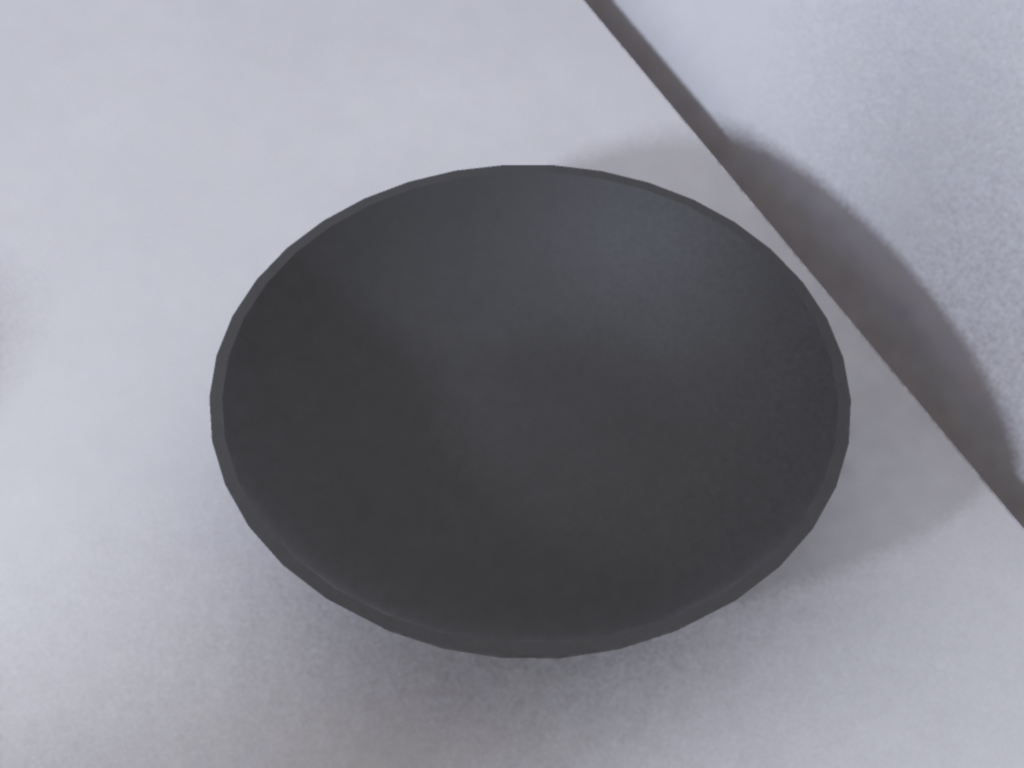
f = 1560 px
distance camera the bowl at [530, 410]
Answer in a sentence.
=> The bowl at [530, 410] is at a depth of 15.9 inches.
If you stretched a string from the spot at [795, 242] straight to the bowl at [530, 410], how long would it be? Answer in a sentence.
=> Between the spot at [795, 242] and the bowl at [530, 410], the distance is 4.7 inches.
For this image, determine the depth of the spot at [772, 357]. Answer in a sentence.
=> The spot at [772, 357] is at a depth of 15.4 inches.
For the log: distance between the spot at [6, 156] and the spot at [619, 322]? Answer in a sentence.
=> Going straight from the spot at [6, 156] to the spot at [619, 322] covers 7.8 inches.
